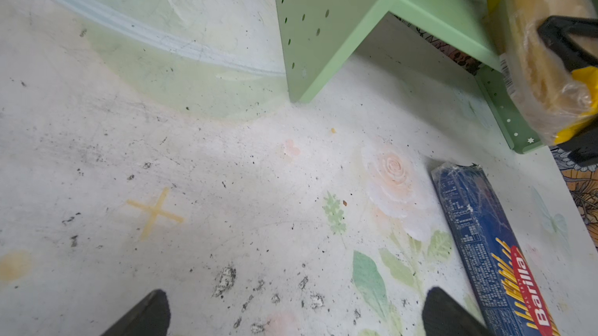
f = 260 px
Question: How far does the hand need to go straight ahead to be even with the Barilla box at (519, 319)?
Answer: 3.7 inches

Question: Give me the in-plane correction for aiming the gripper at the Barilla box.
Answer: 8.4 inches to the right; 6.1 inches down

